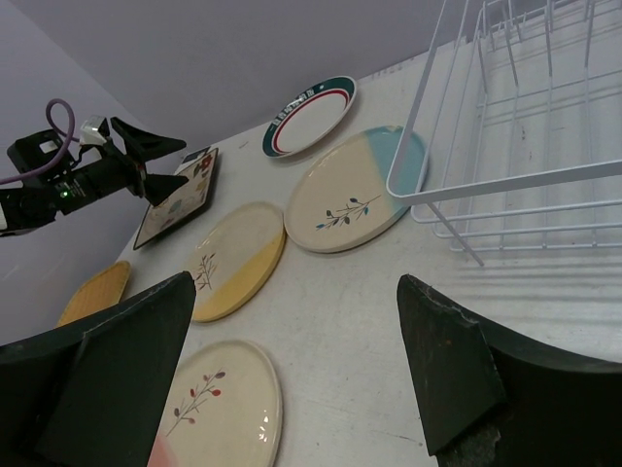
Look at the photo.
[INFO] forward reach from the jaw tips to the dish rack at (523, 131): 256 millimetres
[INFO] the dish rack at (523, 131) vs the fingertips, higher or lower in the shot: Higher
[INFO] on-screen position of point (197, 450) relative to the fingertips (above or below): Below
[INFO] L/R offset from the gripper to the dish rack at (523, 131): Right 226 millimetres
